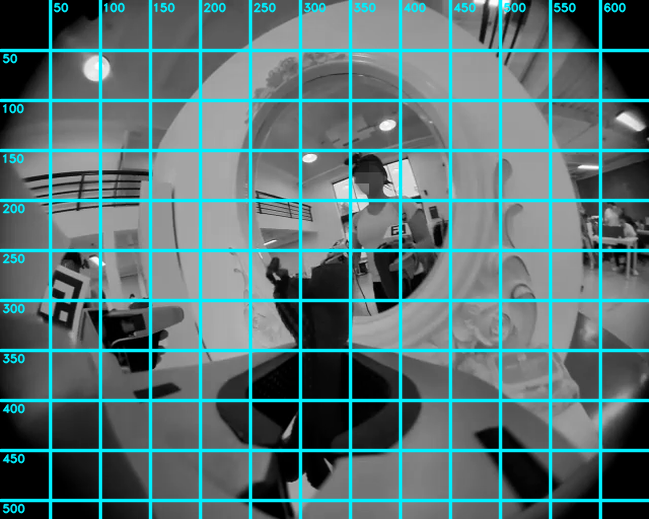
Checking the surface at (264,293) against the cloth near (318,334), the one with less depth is the cloth near (318,334).
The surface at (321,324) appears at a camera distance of 88 mm.
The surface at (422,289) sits 210 mm from the camera.
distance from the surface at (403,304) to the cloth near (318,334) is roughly 198 mm
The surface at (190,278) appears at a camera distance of 736 mm.
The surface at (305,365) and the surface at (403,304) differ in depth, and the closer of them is the surface at (305,365).
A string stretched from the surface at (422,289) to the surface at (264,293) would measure 328 mm.
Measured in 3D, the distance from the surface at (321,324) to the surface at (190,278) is 1024 mm.
